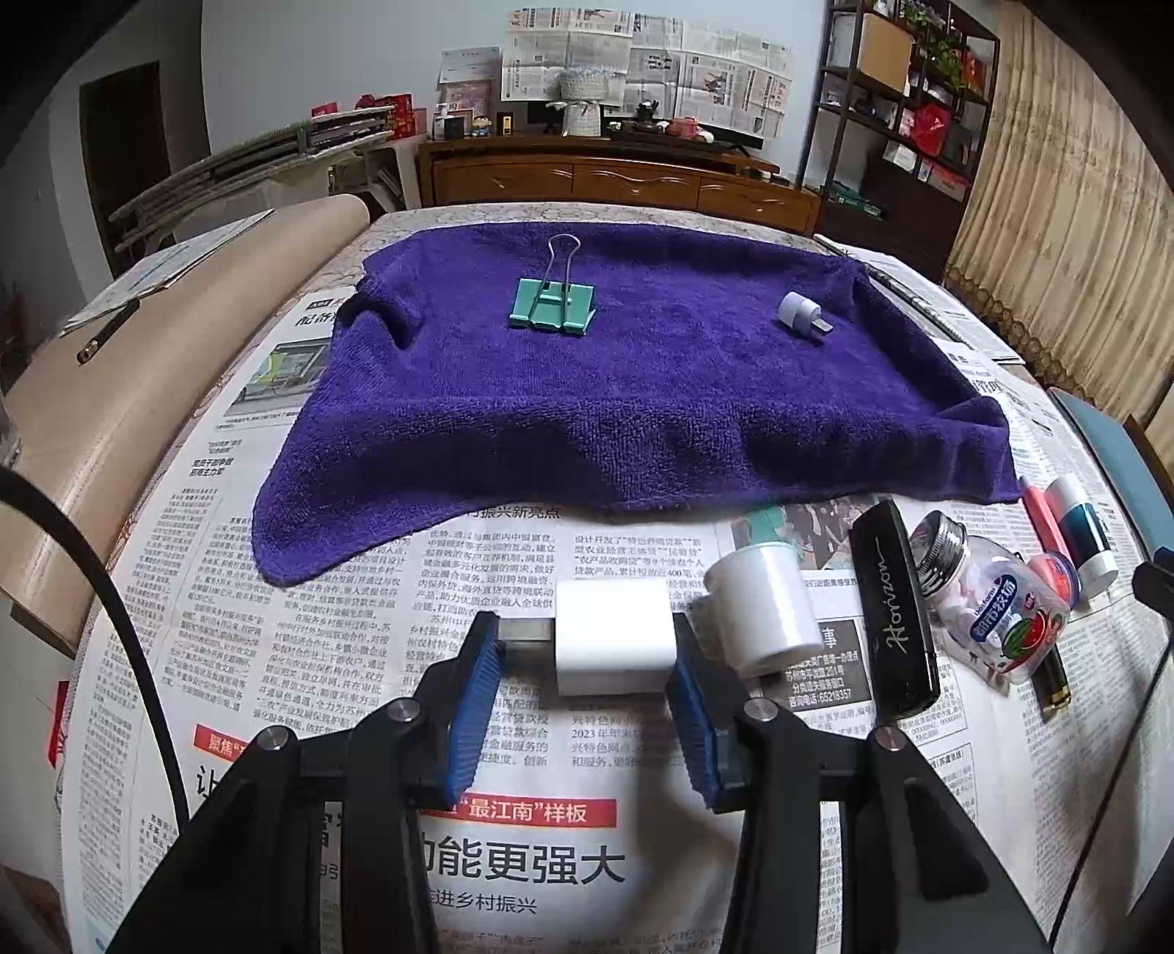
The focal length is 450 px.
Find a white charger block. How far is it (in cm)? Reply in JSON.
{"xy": [613, 627], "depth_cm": 10.2}
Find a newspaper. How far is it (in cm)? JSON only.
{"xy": [580, 839], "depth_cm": 9.3}
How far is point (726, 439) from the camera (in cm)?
14.3
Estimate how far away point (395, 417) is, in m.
0.133
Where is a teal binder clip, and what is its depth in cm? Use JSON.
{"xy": [548, 306], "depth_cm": 22.2}
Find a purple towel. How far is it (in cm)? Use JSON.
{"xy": [438, 412], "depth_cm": 13.4}
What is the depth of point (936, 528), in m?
0.127
